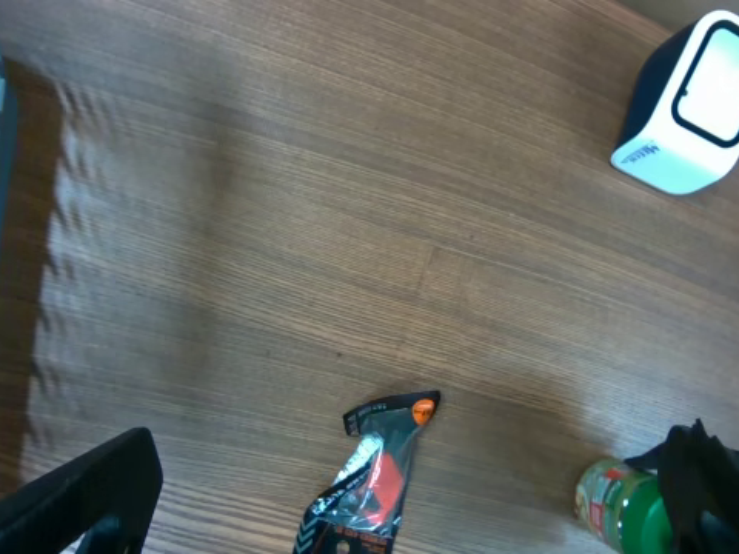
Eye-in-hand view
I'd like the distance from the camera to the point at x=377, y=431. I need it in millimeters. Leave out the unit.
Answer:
366
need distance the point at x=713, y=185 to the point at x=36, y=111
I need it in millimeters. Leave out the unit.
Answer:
571
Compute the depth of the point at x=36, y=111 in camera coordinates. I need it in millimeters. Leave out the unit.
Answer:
362
